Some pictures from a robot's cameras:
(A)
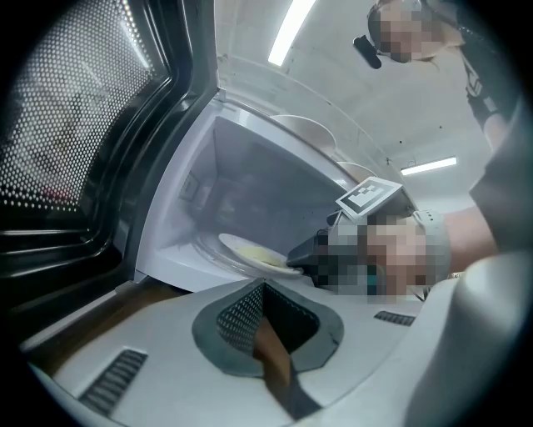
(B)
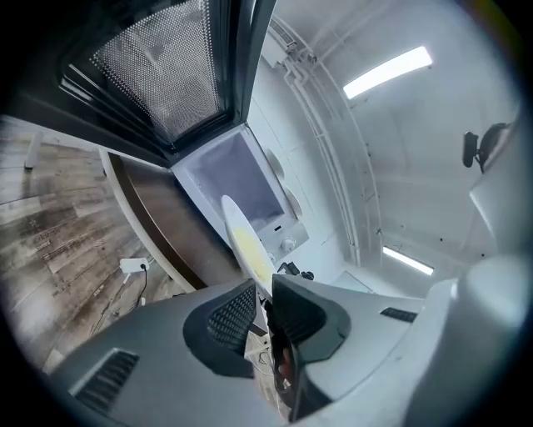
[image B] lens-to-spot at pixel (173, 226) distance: 19.8cm
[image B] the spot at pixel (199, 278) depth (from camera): 18.1cm
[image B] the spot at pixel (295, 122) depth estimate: 226.8cm
